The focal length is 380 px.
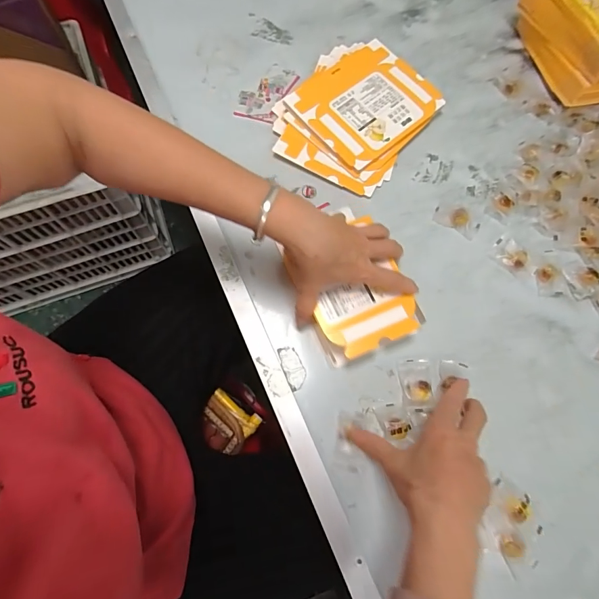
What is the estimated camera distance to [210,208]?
315 millimetres

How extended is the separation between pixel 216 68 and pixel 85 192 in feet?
1.190

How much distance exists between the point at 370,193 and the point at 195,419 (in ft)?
1.188

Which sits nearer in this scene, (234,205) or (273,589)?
(234,205)

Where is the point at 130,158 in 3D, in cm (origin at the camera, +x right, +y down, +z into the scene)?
(-12.6, -10.5, 27.8)

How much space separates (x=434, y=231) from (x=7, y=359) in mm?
435

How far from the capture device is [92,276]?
3.259ft

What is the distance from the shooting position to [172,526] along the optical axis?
1.187 ft

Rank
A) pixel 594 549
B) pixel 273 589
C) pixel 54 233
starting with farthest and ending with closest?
pixel 54 233 → pixel 273 589 → pixel 594 549

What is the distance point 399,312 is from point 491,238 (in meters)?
0.168

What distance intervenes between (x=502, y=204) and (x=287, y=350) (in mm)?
318

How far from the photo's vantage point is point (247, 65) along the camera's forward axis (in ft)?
1.736

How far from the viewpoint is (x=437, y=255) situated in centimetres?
46.1

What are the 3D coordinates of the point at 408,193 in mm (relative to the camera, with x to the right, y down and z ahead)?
(136, -134, 485)

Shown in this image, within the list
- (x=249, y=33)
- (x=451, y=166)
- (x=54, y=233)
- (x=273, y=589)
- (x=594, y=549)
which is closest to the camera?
(x=594, y=549)

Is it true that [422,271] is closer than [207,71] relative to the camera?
Yes

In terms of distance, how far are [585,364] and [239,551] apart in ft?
1.418

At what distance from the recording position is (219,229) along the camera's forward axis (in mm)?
445

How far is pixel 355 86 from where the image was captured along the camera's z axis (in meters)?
0.498

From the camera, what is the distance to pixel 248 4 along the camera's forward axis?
1.842 feet

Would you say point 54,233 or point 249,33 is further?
point 54,233

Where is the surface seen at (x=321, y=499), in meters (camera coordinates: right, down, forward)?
(0.020, 0.196, 0.386)

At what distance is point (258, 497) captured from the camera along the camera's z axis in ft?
1.525
